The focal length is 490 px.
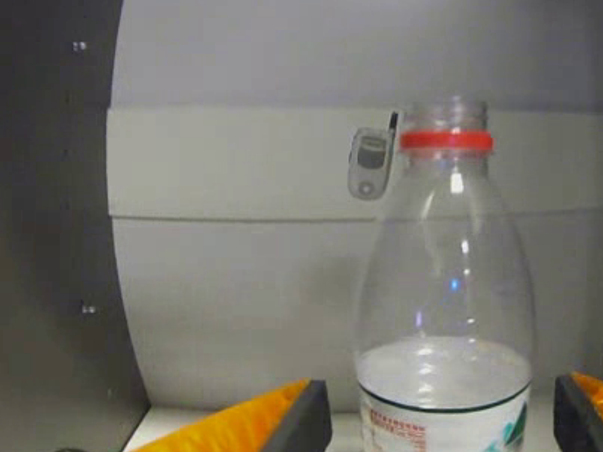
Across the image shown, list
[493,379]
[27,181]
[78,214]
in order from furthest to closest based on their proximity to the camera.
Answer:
[78,214]
[27,181]
[493,379]

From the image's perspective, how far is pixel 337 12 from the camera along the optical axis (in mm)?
272

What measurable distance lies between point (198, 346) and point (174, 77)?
0.197 meters

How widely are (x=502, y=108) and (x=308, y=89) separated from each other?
4.83 inches

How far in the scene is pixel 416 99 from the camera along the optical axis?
0.900 ft

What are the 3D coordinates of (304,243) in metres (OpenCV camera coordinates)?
(0.001, 0.012, 0.291)

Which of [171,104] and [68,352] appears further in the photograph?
[171,104]

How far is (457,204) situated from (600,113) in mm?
221

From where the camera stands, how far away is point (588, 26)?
10.24 inches

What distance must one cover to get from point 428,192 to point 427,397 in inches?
2.80

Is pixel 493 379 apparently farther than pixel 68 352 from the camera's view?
No

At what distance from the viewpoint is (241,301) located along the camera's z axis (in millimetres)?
304

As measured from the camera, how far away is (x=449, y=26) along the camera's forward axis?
0.268 metres

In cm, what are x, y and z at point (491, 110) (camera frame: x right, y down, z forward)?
(11.6, -8.1, 26.8)

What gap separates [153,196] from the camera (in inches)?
11.54

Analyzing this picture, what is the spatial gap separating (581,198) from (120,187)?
0.988 ft

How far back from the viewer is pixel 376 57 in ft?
0.898

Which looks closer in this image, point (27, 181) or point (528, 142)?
point (27, 181)

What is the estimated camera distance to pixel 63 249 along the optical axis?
24.2cm

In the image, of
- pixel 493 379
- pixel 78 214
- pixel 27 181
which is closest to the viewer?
pixel 493 379

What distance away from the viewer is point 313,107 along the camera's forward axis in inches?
10.97

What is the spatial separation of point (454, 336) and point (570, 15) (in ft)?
0.907

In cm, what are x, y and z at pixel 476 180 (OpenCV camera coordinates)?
(5.2, -1.5, 13.5)
